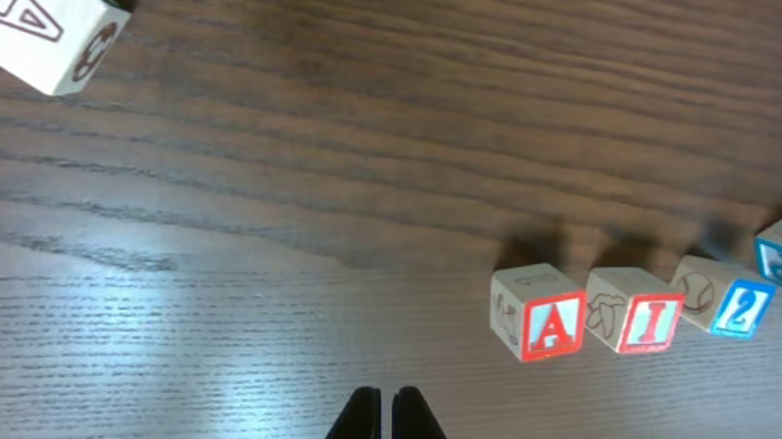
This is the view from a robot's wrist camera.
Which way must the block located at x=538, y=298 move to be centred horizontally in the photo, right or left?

Left

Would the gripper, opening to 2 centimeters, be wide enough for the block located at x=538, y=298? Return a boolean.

False

